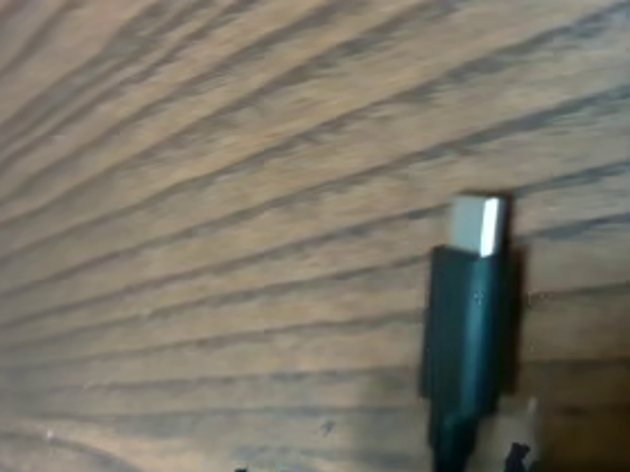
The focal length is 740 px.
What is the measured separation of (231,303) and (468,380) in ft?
0.174

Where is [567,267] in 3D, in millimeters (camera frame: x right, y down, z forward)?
(32, 4, 88)

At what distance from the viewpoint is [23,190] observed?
6.69 inches

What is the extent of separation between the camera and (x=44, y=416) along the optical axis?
189 mm

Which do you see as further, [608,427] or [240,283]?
[240,283]

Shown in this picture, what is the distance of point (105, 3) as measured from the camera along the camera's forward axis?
0.450ft

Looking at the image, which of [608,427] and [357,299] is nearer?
[608,427]

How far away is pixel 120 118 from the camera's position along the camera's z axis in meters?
0.141

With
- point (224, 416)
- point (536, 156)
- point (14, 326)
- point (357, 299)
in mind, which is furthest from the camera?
point (14, 326)

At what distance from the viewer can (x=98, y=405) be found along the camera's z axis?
0.558 ft

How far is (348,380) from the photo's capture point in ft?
0.385

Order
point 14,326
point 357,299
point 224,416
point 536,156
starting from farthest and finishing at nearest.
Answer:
1. point 14,326
2. point 224,416
3. point 357,299
4. point 536,156

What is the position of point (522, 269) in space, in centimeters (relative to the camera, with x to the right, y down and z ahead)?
(2.7, 0.4, 9.2)

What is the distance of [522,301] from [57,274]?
0.112 metres

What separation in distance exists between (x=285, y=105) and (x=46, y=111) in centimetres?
6.7

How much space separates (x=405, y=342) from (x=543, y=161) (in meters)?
0.035

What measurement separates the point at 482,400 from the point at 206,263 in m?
0.061

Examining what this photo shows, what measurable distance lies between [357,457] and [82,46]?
9.1cm

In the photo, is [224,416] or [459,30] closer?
[459,30]

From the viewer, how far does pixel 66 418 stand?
181mm

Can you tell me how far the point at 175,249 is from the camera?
139mm

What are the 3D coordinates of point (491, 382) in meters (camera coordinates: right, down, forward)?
(0.023, 0.019, 0.092)

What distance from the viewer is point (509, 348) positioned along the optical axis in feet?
0.312
